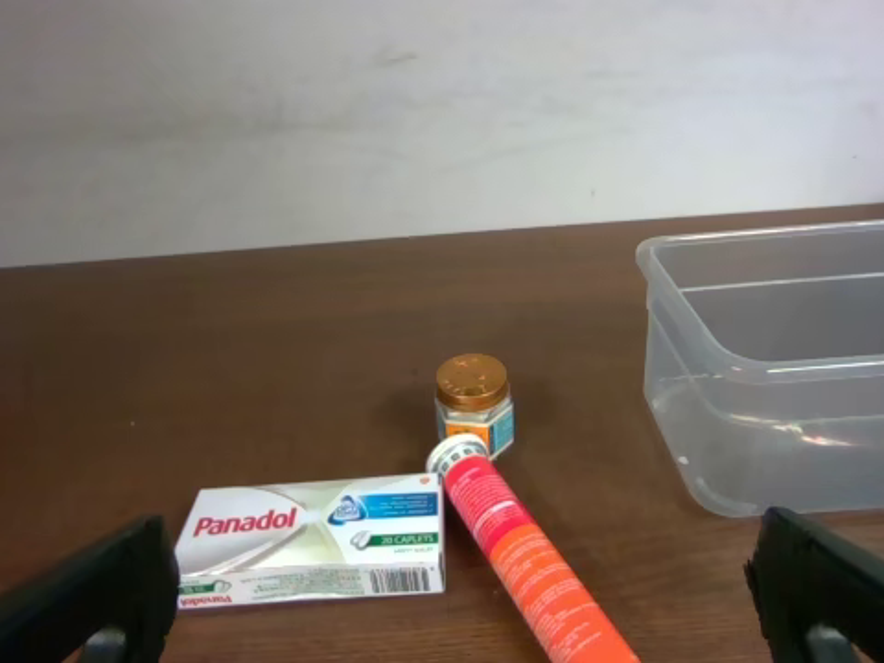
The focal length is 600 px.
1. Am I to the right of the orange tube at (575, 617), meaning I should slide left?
nope
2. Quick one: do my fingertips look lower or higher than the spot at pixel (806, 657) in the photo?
higher
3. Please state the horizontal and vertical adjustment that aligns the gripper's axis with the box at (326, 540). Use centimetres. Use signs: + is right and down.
-6.2, 12.7
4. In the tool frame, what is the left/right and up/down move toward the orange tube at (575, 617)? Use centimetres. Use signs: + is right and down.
4.2, 12.4
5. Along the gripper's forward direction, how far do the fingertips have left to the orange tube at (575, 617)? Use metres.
0.085
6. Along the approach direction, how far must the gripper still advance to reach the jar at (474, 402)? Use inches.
7.8
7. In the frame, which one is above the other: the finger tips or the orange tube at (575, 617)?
the finger tips
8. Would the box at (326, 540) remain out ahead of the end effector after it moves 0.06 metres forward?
yep
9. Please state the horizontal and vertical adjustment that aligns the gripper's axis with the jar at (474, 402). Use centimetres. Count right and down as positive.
0.4, 9.9
